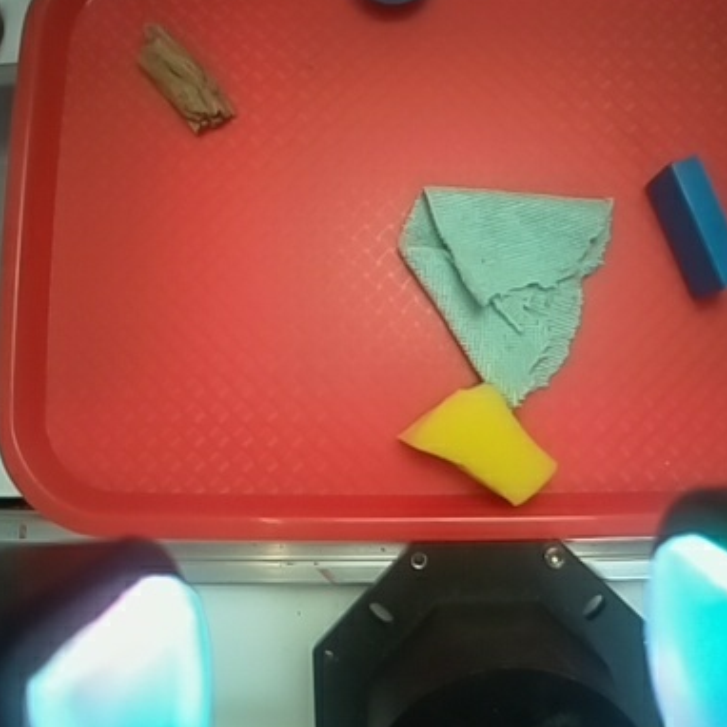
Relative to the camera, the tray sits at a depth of 29.0 centimeters.
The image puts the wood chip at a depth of 29.1 centimeters.
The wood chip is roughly 2.4 centimeters across.
